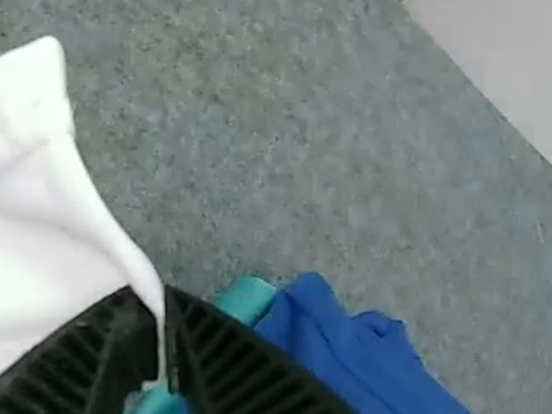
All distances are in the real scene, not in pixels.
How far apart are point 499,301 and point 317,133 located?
0.645 ft

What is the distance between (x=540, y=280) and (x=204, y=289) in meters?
0.307

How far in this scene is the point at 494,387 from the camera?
500mm

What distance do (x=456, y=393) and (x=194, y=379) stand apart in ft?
1.312

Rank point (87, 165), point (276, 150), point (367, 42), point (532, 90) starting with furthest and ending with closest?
point (532, 90) → point (367, 42) → point (276, 150) → point (87, 165)

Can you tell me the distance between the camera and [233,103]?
389mm

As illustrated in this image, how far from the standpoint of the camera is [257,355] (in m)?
0.113

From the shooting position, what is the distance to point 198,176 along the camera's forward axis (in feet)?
1.199

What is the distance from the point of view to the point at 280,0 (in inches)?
16.74

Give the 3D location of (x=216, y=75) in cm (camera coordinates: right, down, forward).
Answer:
(-3.3, -7.3, 38.4)

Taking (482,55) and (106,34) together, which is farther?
(482,55)

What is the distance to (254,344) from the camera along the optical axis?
0.379 feet

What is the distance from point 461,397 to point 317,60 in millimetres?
241

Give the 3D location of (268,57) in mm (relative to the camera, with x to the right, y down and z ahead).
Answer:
(-5, -88, 412)

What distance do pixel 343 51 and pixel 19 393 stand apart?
1.270 ft

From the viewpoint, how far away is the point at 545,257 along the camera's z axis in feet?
1.835

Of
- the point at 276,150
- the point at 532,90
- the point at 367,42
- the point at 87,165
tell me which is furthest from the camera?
the point at 532,90

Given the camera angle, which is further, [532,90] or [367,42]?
[532,90]

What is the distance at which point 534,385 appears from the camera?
529 mm

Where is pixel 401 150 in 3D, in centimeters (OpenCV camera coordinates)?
(8.3, -3.8, 47.6)

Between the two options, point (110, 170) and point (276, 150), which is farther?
point (276, 150)

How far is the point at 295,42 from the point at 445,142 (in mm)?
145

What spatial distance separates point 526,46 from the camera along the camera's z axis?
0.972 meters
